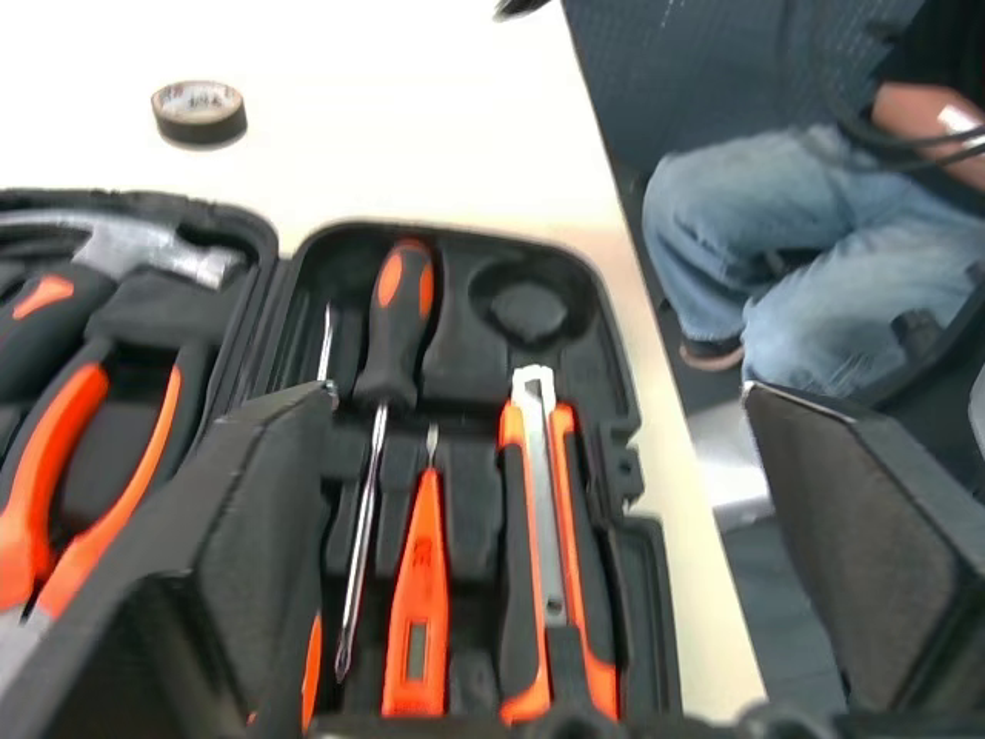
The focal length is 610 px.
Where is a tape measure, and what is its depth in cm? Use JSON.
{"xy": [196, 111], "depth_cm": 34.5}
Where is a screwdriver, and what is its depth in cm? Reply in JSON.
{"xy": [402, 300], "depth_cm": 25.4}
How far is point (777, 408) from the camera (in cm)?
9.4
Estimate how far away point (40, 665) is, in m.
0.05
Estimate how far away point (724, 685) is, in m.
0.21
